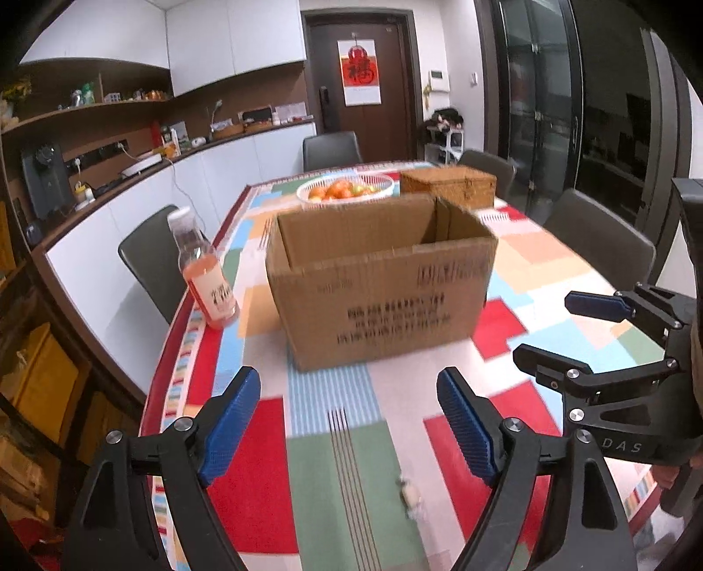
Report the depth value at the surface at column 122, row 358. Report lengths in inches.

It's roughly 28 inches from the lens.

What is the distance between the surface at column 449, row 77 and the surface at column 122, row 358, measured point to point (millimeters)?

Approximately 2990 millimeters.

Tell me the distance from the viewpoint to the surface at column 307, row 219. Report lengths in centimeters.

Somewhere near 35 centimeters.

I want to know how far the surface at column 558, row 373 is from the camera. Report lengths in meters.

Depth: 0.10 meters.

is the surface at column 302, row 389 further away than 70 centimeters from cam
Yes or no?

no

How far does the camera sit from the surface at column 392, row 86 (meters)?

That's 1.90 meters.

